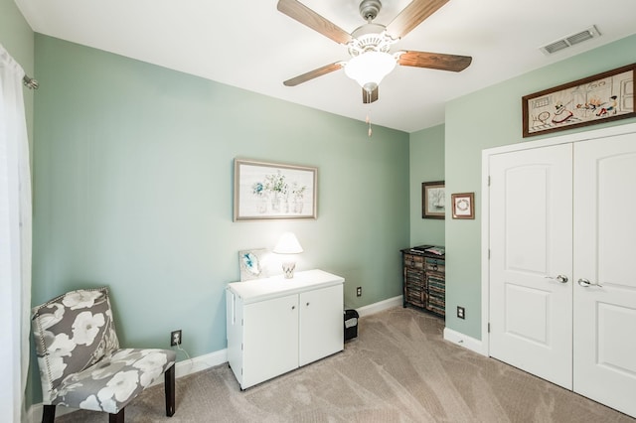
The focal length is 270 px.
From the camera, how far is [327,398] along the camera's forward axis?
6.65 feet

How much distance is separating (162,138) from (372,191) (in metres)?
2.50

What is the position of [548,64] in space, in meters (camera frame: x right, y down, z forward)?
(1.88, -1.21, 2.19)

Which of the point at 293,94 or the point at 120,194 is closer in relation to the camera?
the point at 120,194

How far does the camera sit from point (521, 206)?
237 cm

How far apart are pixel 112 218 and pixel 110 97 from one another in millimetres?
920

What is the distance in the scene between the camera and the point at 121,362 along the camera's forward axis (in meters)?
1.71

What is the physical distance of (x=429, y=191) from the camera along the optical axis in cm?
386

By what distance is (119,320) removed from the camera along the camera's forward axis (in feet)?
6.76

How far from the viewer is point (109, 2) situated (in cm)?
155

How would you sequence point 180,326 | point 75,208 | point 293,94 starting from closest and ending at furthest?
point 75,208, point 180,326, point 293,94

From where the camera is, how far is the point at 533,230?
7.59ft

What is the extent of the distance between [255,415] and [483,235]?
249cm

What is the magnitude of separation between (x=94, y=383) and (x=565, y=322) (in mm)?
3309

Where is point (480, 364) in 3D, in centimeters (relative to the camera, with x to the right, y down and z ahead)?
(149, 141, 246)

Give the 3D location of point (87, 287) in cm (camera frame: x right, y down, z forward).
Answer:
(-168, 56, 196)

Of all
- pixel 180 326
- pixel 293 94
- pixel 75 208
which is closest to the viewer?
pixel 75 208

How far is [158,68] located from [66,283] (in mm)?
1783

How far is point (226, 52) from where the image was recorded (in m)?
2.02

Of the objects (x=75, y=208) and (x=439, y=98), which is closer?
(x=75, y=208)

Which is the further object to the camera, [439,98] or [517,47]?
[439,98]

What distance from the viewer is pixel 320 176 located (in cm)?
316

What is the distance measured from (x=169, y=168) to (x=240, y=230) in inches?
32.5
